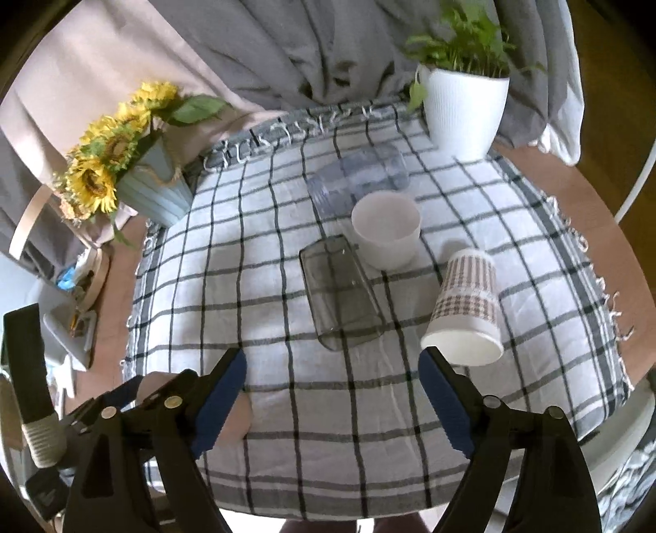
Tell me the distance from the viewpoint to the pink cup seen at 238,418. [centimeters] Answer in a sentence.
The pink cup seen at 238,418 appears at a camera distance of 21.0 centimeters.
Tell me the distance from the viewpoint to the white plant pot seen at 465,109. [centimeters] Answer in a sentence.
The white plant pot seen at 465,109 appears at a camera distance of 24.7 centimeters.
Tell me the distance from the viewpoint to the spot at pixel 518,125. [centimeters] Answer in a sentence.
The spot at pixel 518,125 appears at a camera distance of 29.7 centimeters.
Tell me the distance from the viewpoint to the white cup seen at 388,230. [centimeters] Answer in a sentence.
The white cup seen at 388,230 appears at a camera distance of 23.0 centimeters.
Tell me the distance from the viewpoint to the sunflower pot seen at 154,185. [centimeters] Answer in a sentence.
The sunflower pot seen at 154,185 appears at a camera distance of 33.2 centimeters.
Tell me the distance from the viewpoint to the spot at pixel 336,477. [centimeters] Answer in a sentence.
The spot at pixel 336,477 appears at a camera distance of 18.6 centimeters.
